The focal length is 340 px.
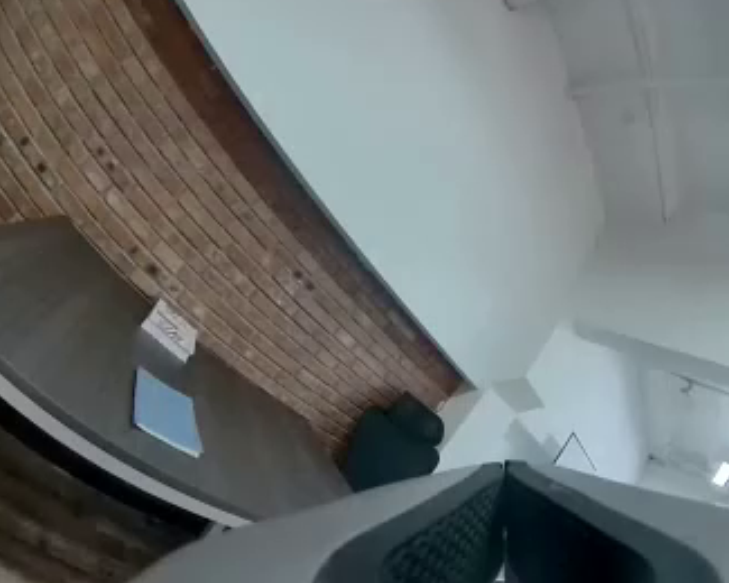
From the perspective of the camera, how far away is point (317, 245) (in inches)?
55.45

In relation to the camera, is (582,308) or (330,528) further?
(582,308)

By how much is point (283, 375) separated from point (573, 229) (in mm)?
1888

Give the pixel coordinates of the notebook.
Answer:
(167,409)

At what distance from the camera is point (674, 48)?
1001 millimetres

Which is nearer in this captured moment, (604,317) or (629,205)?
(604,317)

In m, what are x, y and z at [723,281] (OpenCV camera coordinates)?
(1.931, -0.077, 1.166)

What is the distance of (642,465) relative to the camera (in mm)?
3941

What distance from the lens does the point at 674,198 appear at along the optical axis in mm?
1553

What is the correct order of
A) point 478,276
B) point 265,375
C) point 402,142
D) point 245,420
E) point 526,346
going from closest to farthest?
point 245,420
point 402,142
point 265,375
point 478,276
point 526,346

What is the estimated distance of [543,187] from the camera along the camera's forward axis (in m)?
1.69

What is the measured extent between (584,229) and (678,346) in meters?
1.06

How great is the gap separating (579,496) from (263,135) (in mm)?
1375

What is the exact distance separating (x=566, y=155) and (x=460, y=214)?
0.91 metres

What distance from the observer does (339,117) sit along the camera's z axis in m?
1.18

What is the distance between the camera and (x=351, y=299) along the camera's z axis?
59.89 inches

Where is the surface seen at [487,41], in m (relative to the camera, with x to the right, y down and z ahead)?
(0.482, -1.191, 1.320)

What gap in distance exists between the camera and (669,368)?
1326 mm
